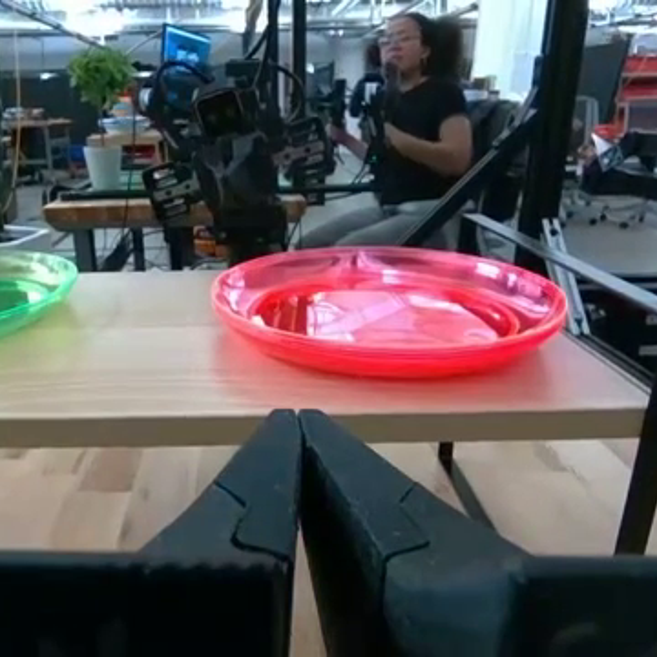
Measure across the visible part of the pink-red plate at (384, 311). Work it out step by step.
Actual span: about 15.0 cm
Opposite edges: (216, 312), (564, 312)
Span in the image = 564 - 216 = 348 px
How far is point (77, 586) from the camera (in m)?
0.034
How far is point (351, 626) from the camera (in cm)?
7.1
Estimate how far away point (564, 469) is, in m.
0.421
